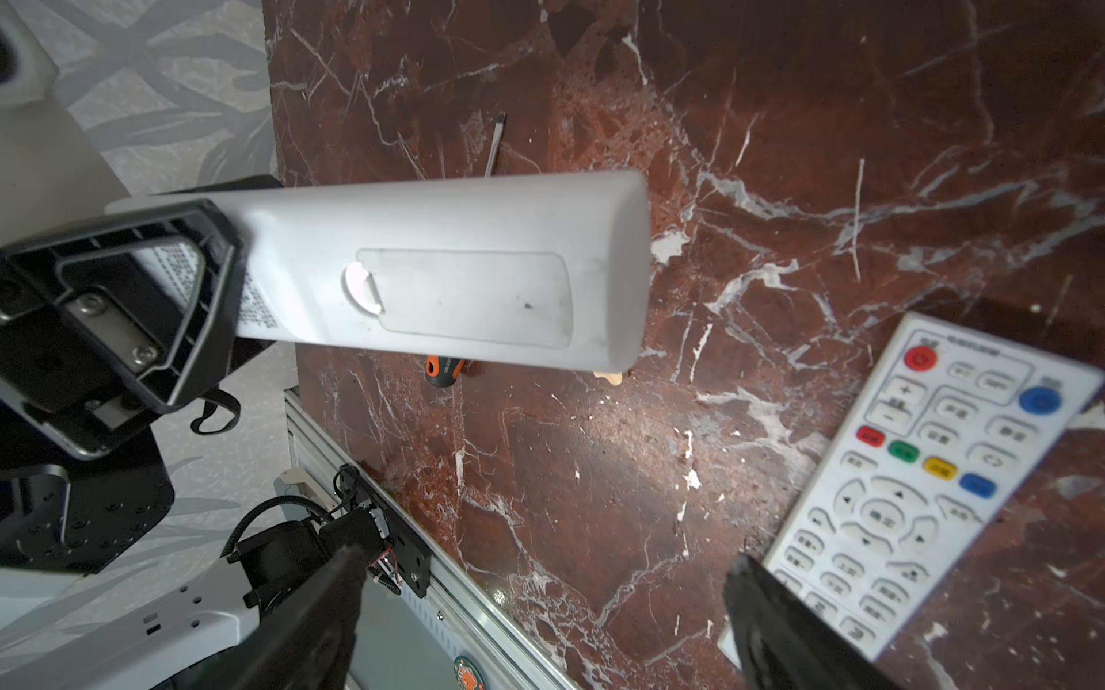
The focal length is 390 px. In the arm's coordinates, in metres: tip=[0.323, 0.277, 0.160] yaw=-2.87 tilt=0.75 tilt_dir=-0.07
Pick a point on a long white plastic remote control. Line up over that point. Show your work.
Long white plastic remote control: pixel (964, 406)
Where the gripper would land: (721, 396)
Error right in the image ≈ 0.083 m
Error up in the image ≈ 0.021 m (measured in the arm's xy plane; from this camera angle, the point appears below the landing spot)
Image right, in the arm's axes = (cos(yaw), sin(yaw)) = (cos(-2.87), sin(-2.87)) = (-0.963, -0.268)
Image up, in the arm's axes = (-sin(yaw), cos(yaw)) = (0.268, -0.963)
Move = error right · image right + error up · image up = 0.083 · (-0.963, -0.268) + 0.021 · (0.268, -0.963) = (-0.074, -0.042) m
Target = tip + move = (0.323, 0.277) + (-0.074, -0.042) = (0.249, 0.235) m
Length of the move = √((-0.074)² + (-0.042)²) = 0.085 m
Lined up before the move (within 0.02 m)? 0.085 ≥ 0.02, so no
